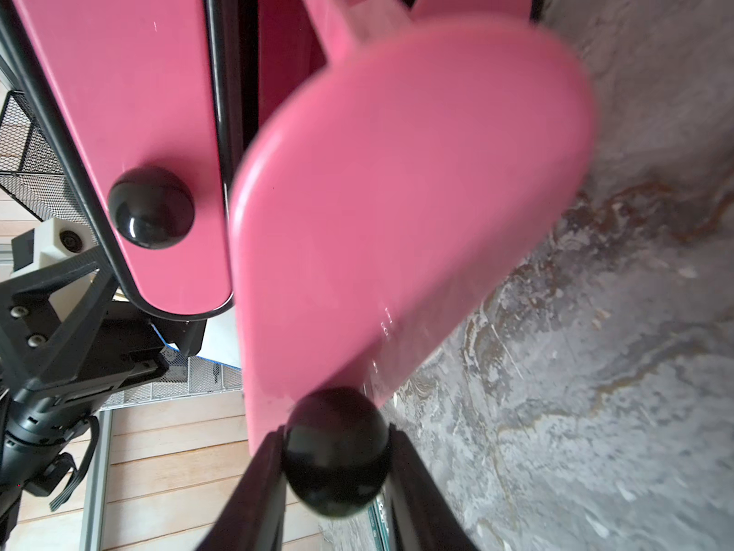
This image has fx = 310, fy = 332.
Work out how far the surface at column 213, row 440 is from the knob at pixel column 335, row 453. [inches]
It's about 29.2in.
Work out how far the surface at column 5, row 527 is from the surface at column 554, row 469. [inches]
It's about 16.2in.
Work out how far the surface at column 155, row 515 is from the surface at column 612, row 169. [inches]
It's about 33.5in.
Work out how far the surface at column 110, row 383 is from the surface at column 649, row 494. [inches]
It's about 11.3in.
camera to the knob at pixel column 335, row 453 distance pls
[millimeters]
Roughly 76mm from the viewpoint.
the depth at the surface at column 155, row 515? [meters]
That's 0.590m.
